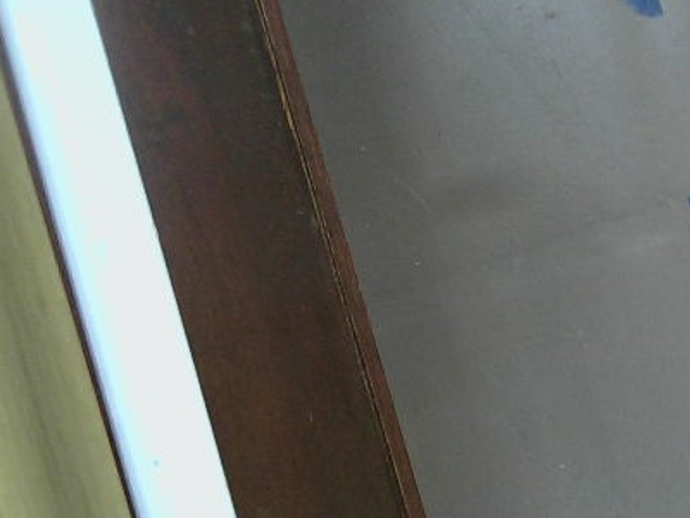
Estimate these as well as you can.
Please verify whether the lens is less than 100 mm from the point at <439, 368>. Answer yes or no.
no
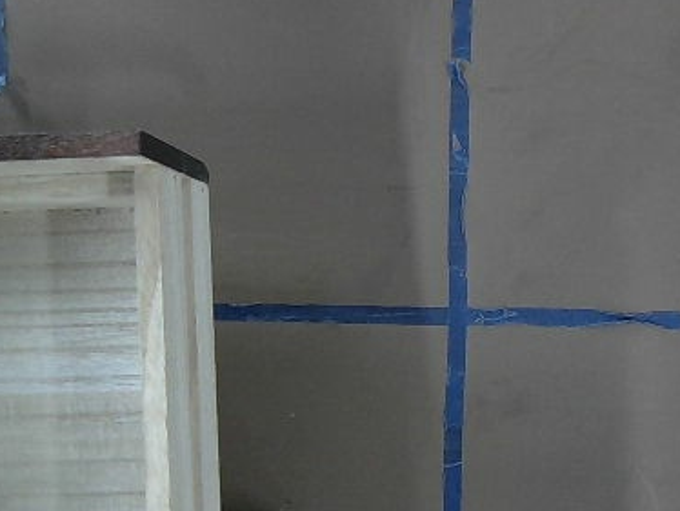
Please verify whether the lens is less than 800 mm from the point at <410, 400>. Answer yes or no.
yes
